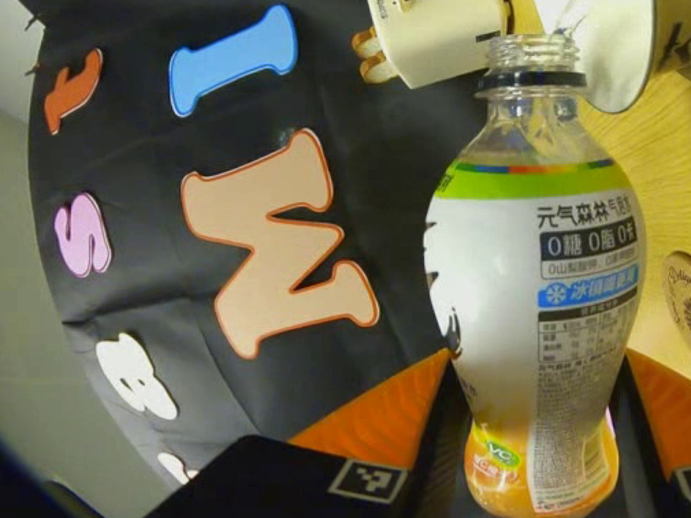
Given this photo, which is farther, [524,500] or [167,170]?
[167,170]

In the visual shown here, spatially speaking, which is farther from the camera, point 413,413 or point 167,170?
point 167,170

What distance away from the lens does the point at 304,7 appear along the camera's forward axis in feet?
2.19

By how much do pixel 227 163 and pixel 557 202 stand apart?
744 mm

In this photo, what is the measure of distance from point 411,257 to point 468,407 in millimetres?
540

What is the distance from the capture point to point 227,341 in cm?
78.7

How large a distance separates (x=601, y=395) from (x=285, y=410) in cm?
74.9

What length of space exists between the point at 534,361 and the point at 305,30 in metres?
0.78

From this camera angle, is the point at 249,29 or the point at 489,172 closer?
the point at 489,172

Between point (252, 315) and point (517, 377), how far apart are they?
0.69m

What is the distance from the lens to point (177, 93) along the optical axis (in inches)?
30.77

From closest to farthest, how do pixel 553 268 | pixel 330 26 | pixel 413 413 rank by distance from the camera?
pixel 553 268 < pixel 413 413 < pixel 330 26

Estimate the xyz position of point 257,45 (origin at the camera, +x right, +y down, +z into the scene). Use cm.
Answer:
(-19.7, -41.2, 71.4)

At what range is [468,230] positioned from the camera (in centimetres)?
9.0

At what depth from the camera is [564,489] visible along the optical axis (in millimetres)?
118

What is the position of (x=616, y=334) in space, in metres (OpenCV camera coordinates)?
(0.062, 0.023, 0.089)

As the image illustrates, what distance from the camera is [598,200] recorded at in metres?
0.08

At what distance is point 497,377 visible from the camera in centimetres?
10.0

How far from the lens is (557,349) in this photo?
0.287 feet

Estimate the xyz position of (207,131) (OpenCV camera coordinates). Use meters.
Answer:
(-0.279, -0.243, 0.774)

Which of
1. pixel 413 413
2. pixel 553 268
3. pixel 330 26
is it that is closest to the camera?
pixel 553 268

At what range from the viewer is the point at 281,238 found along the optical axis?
721 millimetres

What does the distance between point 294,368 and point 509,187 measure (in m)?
0.72
